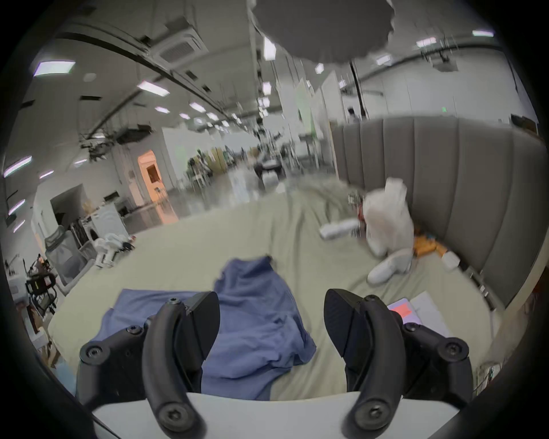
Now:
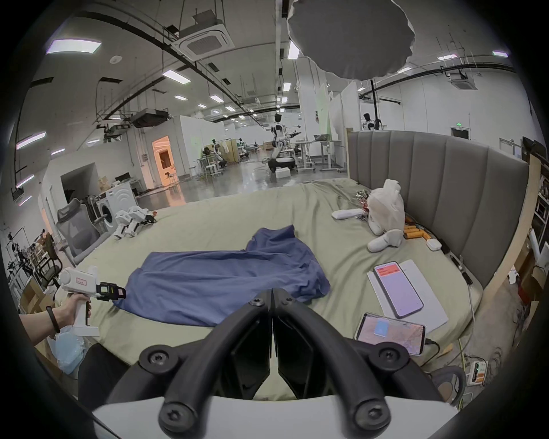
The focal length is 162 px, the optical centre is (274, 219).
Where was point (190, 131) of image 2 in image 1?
[174, 143]
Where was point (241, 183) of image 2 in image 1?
[231, 192]
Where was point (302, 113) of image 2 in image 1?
[285, 113]
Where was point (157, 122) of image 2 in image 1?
[141, 137]
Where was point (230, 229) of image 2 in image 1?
[199, 260]
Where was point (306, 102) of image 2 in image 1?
[287, 102]
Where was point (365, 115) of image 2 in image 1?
[349, 110]
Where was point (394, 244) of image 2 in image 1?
[402, 270]
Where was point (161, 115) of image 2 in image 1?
[143, 130]
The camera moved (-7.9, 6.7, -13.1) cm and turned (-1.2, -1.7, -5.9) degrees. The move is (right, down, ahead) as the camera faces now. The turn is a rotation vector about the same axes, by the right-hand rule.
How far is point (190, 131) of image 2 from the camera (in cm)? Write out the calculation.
In image 1: (174, 143)
Lens distortion: too large to triangulate
Depth ~ 594.8 cm
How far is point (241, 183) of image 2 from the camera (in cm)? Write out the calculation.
In image 1: (231, 192)
Lens distortion: small
With the camera's turn undone = (231, 192) rotated by (1.2, 1.7, 5.9) degrees = (239, 185)
Parallax in x = 239 - 241 = -2 px, too small to triangulate
Depth ~ 380.1 cm
